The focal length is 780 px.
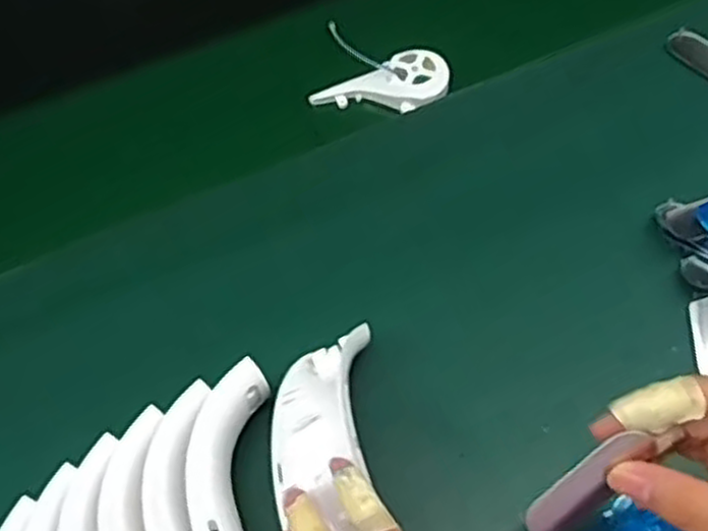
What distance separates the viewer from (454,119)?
0.531 m

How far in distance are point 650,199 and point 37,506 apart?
1.294 feet

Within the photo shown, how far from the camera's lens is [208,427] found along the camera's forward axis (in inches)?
15.58

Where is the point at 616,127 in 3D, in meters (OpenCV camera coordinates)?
(0.178, -0.093, 0.521)

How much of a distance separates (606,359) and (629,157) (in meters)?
0.145

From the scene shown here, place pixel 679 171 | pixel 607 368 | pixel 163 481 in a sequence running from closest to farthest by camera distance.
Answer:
pixel 163 481 < pixel 607 368 < pixel 679 171

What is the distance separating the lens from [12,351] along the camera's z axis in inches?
20.32

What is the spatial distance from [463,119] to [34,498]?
0.342m

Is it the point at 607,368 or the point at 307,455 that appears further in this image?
the point at 607,368

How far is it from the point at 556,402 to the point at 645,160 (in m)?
0.179

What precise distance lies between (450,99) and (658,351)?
21.8 centimetres

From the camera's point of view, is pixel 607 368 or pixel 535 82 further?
pixel 535 82

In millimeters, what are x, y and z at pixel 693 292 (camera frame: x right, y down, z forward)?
(201, 16, 447)

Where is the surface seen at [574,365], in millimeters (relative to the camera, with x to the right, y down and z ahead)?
(132, 60, 455)

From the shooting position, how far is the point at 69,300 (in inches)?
21.03

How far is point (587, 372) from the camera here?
449 millimetres

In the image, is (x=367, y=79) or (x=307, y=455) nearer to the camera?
(x=307, y=455)

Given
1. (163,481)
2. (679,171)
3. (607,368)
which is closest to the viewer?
(163,481)

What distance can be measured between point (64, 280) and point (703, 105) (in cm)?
44.4

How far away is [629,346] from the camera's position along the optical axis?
1.475 ft

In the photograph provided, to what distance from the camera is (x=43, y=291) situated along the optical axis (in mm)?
539

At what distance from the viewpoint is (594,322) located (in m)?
0.467

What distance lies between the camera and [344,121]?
0.546 metres
